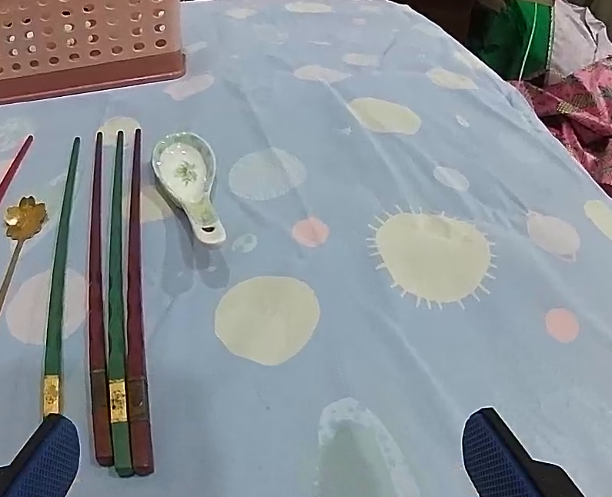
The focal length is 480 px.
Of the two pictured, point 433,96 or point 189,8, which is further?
point 189,8

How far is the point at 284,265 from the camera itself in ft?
0.761

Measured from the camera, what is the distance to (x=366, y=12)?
571 millimetres

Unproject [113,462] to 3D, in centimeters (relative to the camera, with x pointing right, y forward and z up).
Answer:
(-7.1, 15.4, -7.9)

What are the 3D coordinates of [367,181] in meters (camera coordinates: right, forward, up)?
(0.037, 0.282, 0.040)

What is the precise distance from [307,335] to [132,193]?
0.450 ft

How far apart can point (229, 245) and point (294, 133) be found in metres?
0.111

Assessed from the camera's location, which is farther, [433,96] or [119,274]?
[433,96]

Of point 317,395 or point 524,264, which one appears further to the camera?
point 524,264

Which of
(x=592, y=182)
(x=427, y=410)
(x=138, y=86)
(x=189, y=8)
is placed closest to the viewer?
(x=427, y=410)

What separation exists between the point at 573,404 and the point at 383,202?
0.491 ft

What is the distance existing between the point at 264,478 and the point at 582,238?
232mm

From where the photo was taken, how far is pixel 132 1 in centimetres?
33.9

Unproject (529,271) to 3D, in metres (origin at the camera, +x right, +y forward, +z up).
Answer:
(0.121, 0.239, -0.010)

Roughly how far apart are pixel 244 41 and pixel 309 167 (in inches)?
9.40

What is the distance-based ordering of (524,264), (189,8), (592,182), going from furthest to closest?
1. (189,8)
2. (592,182)
3. (524,264)

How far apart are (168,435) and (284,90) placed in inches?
11.10

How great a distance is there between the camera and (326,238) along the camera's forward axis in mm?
246

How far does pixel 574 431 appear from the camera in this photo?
17.3 cm

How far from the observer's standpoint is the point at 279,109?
338 mm

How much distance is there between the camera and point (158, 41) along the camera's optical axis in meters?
0.371

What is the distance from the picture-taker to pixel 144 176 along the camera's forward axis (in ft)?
0.920

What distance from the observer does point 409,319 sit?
212 millimetres
